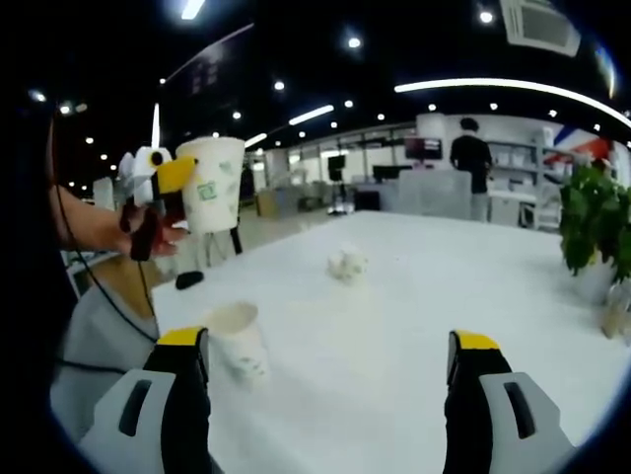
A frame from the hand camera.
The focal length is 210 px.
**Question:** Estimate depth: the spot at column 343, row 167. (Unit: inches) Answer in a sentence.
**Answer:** From where the picture was taken, the spot at column 343, row 167 is about 190.1 inches away.

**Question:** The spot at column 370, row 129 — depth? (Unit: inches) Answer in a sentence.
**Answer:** The depth of the spot at column 370, row 129 is 209.3 inches.

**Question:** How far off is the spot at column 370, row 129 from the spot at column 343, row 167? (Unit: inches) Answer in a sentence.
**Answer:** The vector from the spot at column 343, row 167 to the spot at column 370, row 129 has a length of 67.2 inches.

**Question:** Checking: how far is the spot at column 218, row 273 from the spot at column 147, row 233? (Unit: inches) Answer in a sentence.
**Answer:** The estimated distance from the spot at column 147, row 233 to the spot at column 218, row 273 is 15.9 inches.

